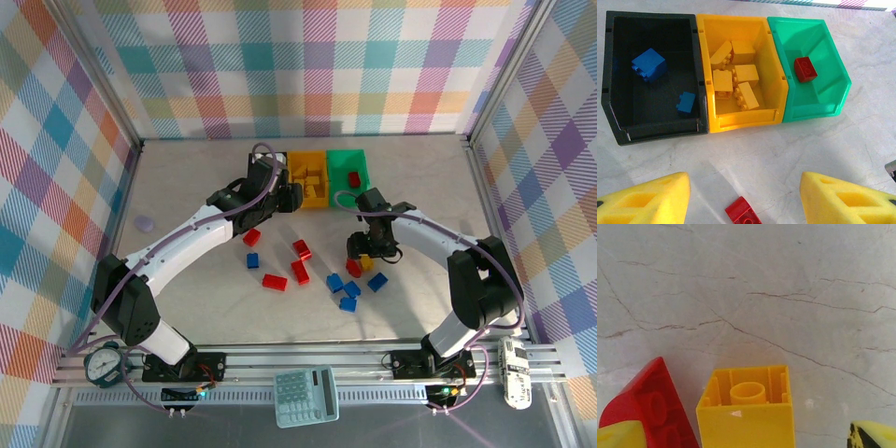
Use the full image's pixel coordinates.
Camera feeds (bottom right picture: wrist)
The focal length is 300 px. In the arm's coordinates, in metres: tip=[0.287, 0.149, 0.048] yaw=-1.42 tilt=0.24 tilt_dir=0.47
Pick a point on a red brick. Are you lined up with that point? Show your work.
Red brick: at (664, 433)
Spot straight below the gripper: (747, 425)
Gap right in the image ~ -0.032 m
Gap up in the image ~ -0.012 m
Image right, in the arm's axes = (cos(yaw), sin(yaw)) = (cos(-1.42), sin(-1.42)) = (0.150, -0.989)
Image up, in the arm's axes = (-sin(yaw), cos(yaw)) = (0.989, 0.150)
Move = gap right * image right + gap up * image up = -0.032 * (0.150, -0.989) + (-0.012) * (0.989, 0.150) = (-0.017, 0.030) m
Goal = tip + move = (0.287, 0.149) + (-0.017, 0.030) = (0.270, 0.179) m
Length of the move = sqrt((-0.017)**2 + 0.030**2) = 0.034 m
Lined up (within 0.02 m)? 0.034 >= 0.02, so no
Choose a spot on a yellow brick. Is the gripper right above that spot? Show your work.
Yellow brick: at (749, 445)
Spot straight below the gripper: (747, 425)
Gap right in the image ~ 0.001 m
Gap up in the image ~ -0.007 m
Image right, in the arm's axes = (cos(yaw), sin(yaw)) = (cos(-1.42), sin(-1.42)) = (0.150, -0.989)
Image up, in the arm's axes = (-sin(yaw), cos(yaw)) = (0.989, 0.150)
Move = gap right * image right + gap up * image up = 0.001 * (0.150, -0.989) + (-0.007) * (0.989, 0.150) = (-0.007, -0.002) m
Goal = tip + move = (0.287, 0.149) + (-0.007, -0.002) = (0.280, 0.147) m
Length of the move = sqrt((-0.007)**2 + (-0.002)**2) = 0.007 m
Lined up (within 0.02 m)? 0.007 < 0.02, so yes
